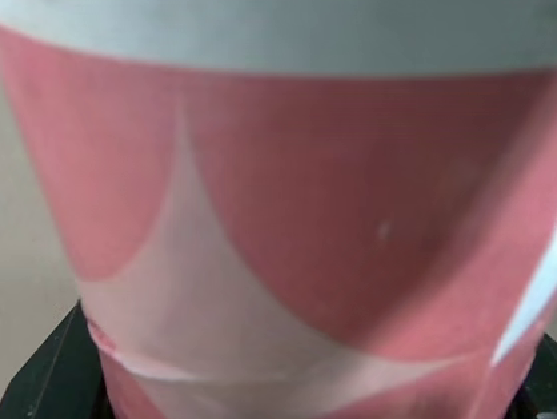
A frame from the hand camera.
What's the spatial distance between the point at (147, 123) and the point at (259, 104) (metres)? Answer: They're about 0.010 metres apart.
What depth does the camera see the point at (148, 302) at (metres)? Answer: The camera is 0.055 metres from the point at (148, 302).
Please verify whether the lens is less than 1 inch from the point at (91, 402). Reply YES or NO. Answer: NO.
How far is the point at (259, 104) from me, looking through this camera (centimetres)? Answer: Approximately 4.3 centimetres.
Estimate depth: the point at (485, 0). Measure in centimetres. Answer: Close to 4.2 centimetres.
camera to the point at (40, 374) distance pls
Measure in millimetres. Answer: It's 64 millimetres away.
